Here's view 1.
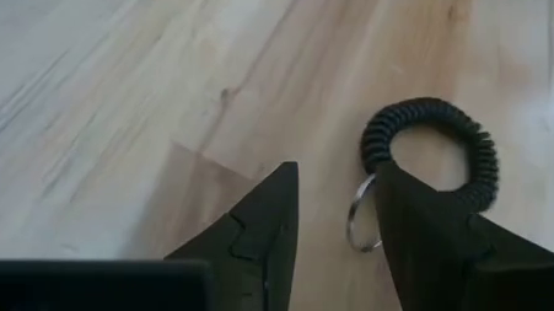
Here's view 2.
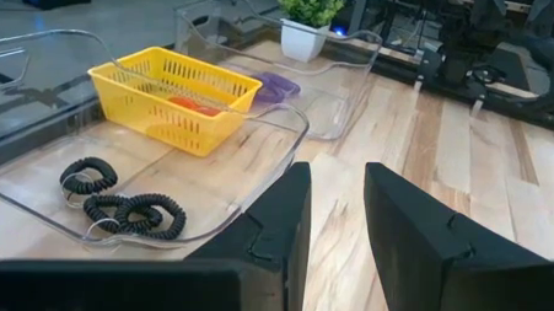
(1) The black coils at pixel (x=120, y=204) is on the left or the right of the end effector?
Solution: left
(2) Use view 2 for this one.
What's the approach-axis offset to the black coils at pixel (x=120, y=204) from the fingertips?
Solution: about 17.2 cm
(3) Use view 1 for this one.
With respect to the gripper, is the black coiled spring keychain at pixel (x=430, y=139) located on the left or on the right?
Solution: right
